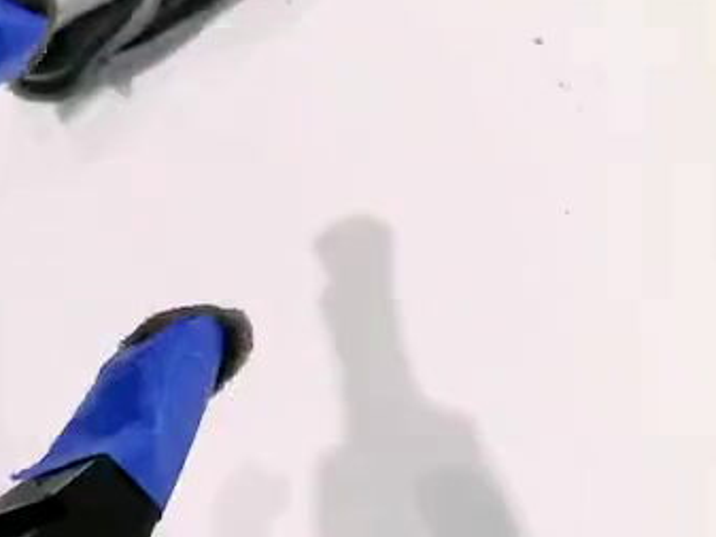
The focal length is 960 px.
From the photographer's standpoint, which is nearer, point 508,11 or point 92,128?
point 508,11

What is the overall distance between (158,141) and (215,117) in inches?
0.76

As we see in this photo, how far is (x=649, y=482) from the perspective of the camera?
0.198 meters

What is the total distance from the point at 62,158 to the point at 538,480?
152mm

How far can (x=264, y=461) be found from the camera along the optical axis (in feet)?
0.777

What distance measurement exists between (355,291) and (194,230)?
48 millimetres

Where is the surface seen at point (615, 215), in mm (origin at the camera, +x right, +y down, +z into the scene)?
(51, -11, 198)

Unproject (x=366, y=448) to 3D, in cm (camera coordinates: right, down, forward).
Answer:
(0.2, 4.2, 22.4)

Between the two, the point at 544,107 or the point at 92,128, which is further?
the point at 92,128

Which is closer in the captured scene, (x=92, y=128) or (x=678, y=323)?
(x=678, y=323)

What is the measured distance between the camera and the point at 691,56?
0.619 feet

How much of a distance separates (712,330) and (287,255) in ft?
0.312

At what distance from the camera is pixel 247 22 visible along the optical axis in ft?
0.759

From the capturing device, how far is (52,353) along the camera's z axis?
0.265 metres

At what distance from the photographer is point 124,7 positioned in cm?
23.6

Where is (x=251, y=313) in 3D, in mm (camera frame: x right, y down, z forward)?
(-26, 11, 237)

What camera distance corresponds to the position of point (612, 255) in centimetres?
19.9

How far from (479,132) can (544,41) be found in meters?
0.023

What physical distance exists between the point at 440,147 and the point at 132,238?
0.296ft

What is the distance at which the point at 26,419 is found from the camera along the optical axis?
0.880 feet

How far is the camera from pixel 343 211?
0.737 feet
